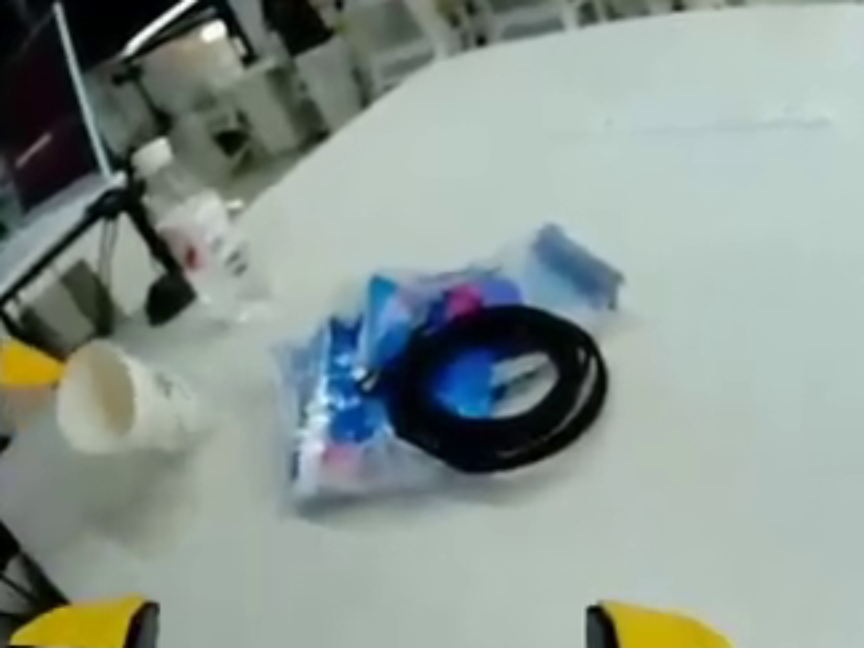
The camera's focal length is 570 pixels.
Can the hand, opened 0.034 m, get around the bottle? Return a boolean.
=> false
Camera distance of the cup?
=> 0.319 m
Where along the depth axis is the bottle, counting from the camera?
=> 0.442 m
